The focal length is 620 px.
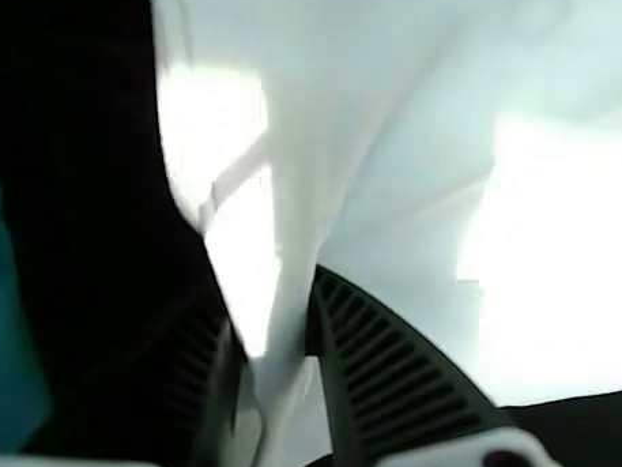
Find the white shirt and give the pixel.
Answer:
[485,76]

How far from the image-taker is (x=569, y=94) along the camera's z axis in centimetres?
15.2

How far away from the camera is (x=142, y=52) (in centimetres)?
12.7

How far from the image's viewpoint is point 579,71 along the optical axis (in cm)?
14.9

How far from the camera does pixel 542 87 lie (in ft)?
0.496

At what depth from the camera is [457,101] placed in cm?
15.3

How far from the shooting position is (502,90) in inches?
5.98

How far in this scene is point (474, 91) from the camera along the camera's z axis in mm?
152

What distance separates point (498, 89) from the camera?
0.498 feet
